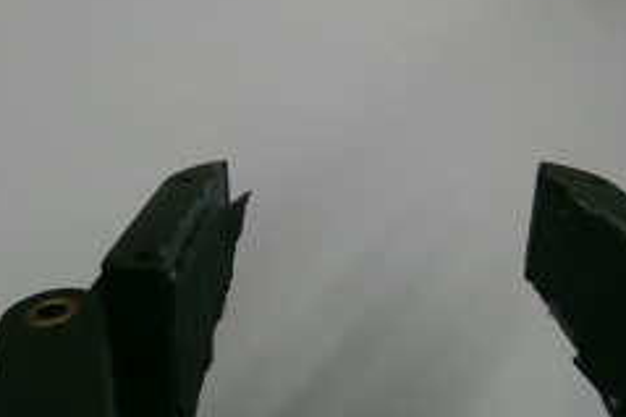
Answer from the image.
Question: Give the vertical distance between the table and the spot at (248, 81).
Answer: approx. 0.0 cm

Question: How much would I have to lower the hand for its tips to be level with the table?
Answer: approx. 7.9 cm

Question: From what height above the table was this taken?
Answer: approx. 17.5 cm

